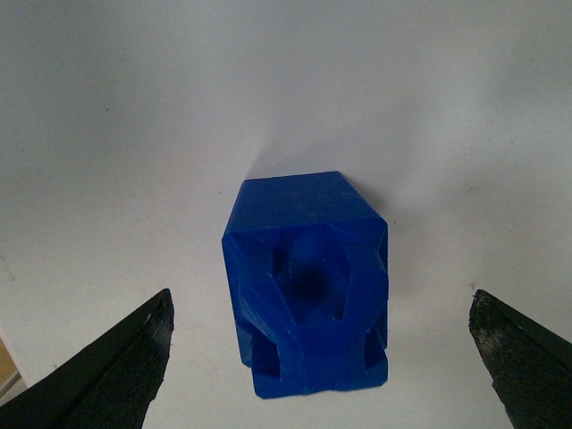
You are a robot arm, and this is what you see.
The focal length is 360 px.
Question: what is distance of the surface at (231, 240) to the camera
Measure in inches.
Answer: Approximately 3.8 inches

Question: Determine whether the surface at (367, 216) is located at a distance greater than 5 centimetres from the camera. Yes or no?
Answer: Yes

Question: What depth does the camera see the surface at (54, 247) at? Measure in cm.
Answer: Approximately 16.6 centimetres

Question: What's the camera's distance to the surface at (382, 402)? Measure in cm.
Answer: Approximately 21.2 centimetres

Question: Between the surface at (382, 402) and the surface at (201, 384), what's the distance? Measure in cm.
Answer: Approximately 10.7 centimetres

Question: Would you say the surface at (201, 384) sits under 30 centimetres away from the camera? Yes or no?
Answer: Yes

